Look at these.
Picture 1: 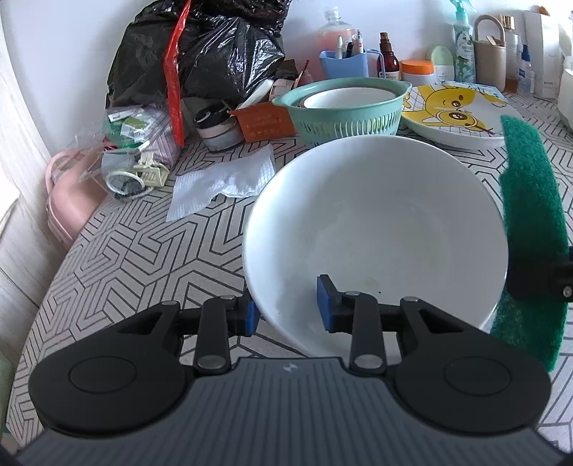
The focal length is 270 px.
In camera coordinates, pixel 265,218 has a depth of 151 mm.
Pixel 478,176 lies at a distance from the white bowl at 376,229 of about 171 mm.
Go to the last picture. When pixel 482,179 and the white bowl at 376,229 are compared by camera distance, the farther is pixel 482,179.
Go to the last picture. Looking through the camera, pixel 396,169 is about 163 mm away.
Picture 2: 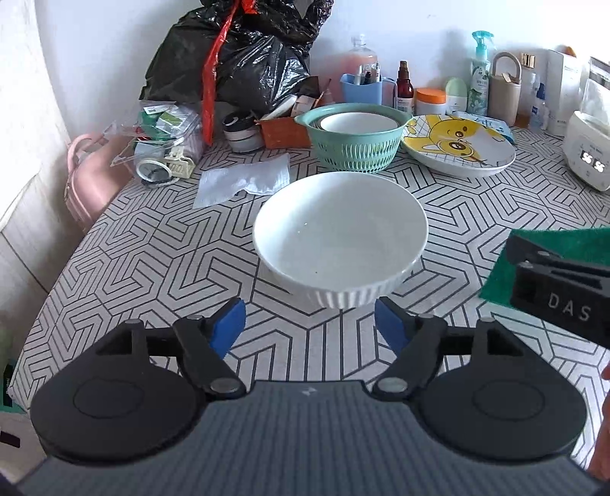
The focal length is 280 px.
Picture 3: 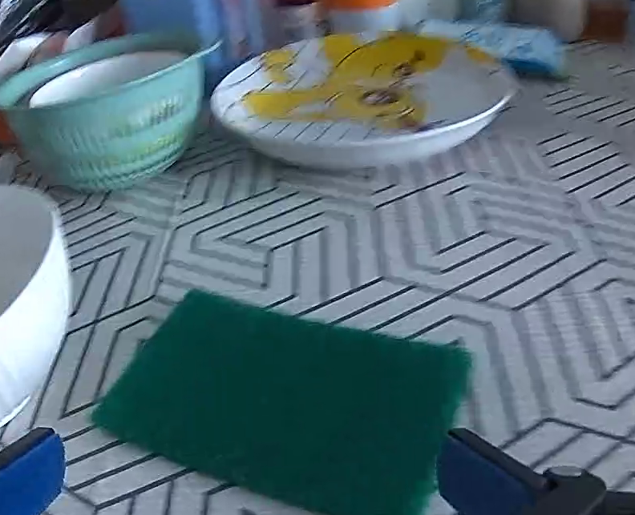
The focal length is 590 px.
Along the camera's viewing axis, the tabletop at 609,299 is 254 mm out.
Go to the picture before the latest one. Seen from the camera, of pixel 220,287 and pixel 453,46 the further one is pixel 453,46.
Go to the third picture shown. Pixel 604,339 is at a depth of 236 mm.
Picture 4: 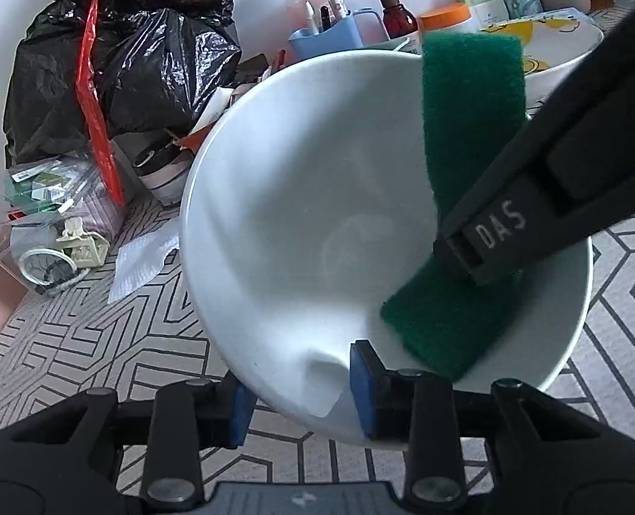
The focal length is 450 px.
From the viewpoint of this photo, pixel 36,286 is 437 mm away.
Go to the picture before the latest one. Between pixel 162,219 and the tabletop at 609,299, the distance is 248 mm.
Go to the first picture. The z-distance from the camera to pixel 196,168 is 388 mm.
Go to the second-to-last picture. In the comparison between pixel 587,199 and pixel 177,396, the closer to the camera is pixel 177,396.
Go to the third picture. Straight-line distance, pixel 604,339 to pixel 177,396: 183 mm.
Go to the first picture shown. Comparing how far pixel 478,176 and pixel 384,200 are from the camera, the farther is pixel 478,176.
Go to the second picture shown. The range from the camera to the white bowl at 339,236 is 273 mm.
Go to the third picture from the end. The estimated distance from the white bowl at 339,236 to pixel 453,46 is 526 mm.
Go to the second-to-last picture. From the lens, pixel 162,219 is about 344 mm away.
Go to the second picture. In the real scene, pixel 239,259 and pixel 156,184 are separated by 262 mm, point to point.
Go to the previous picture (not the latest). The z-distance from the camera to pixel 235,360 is 247 mm.
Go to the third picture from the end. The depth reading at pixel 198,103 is 437 mm.
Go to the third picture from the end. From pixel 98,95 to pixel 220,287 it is 711 mm.
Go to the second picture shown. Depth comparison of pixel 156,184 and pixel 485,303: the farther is pixel 156,184.
